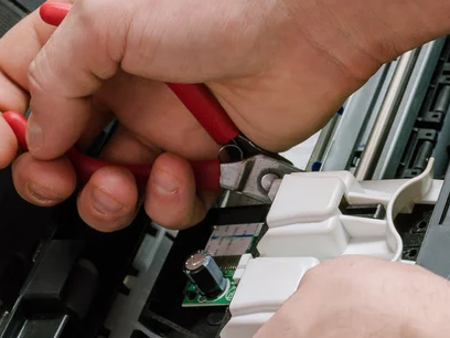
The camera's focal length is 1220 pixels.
Depth to the pliers at (213, 119), please.
about 0.485 m
the black capacitor at (205, 274) how wide
about 0.012 m
what length is the black capacitor at (205, 274)
about 0.019 m
Determine the physical width of the metal rod at (386, 115).
about 0.007 m
